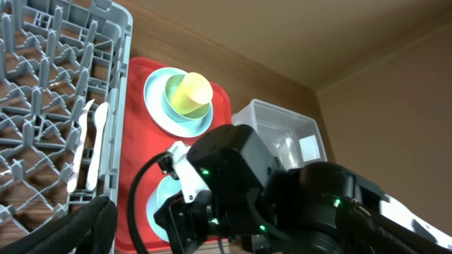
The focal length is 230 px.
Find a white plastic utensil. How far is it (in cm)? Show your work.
Pixel: (102, 109)
Edges: (89, 190), (102, 104)
Span in pixels = √((102 − 89)² + (190 − 104)²) = 87 px
True span ≈ 14.8 cm
Distance from the camera = focal length × true span / span in pixels = 230 × 14.8 / 87 = 39.1 cm
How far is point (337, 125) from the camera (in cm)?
99.3
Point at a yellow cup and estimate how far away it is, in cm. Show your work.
Pixel: (193, 94)
Edges: (180, 114), (205, 77)
Span in pixels = √((205 − 180)² + (114 − 77)²) = 45 px
True span ≈ 9.9 cm
Distance from the camera = focal length × true span / span in pixels = 230 × 9.9 / 45 = 50.6 cm
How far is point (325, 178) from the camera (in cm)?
20.4
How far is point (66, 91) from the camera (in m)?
0.414
